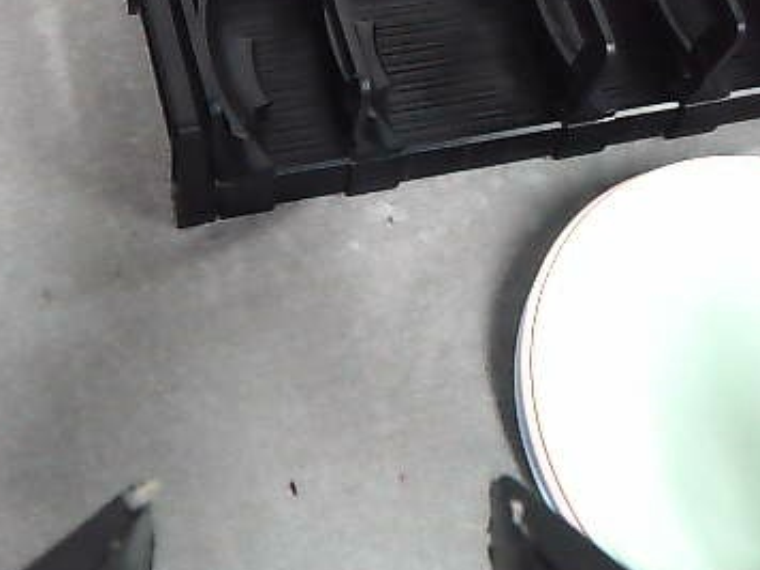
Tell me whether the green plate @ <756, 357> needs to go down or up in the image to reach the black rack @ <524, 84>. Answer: up
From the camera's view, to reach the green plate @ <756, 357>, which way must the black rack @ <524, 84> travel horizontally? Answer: right
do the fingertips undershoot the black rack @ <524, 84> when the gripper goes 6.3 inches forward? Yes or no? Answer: yes
